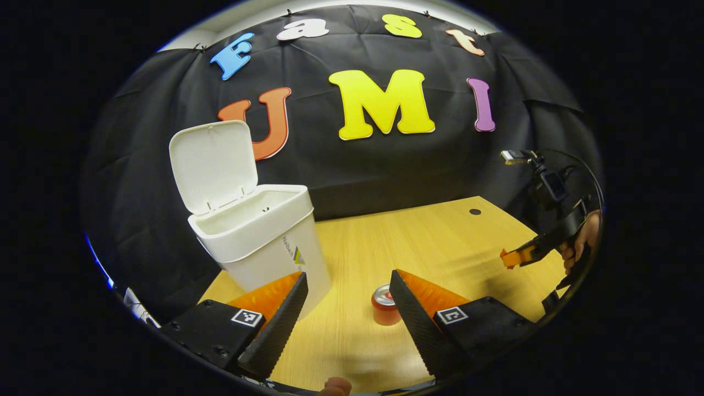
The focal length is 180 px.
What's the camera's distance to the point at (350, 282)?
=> Estimated at 0.405 m.
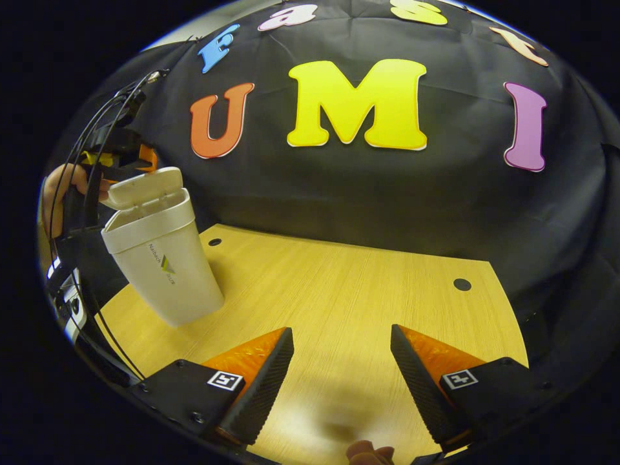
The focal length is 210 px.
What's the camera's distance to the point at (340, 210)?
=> Estimated at 0.588 m.
